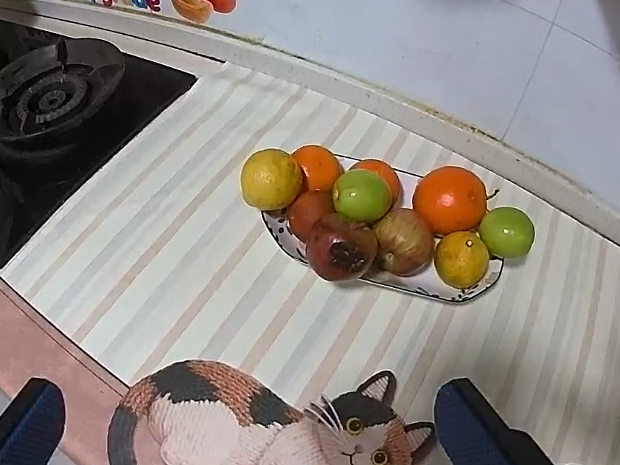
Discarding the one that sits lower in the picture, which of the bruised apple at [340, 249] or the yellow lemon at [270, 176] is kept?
the yellow lemon
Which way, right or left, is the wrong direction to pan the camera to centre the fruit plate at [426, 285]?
left
